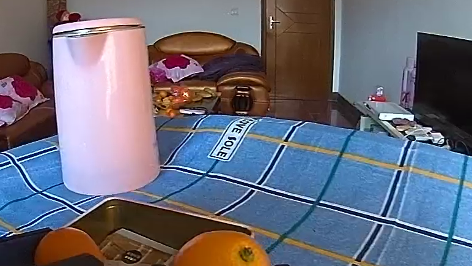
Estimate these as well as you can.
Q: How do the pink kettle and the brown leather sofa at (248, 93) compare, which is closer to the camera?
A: the pink kettle
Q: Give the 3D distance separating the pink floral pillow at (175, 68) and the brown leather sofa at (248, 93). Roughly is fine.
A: 751mm
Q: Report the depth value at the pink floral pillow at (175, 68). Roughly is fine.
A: 3466mm
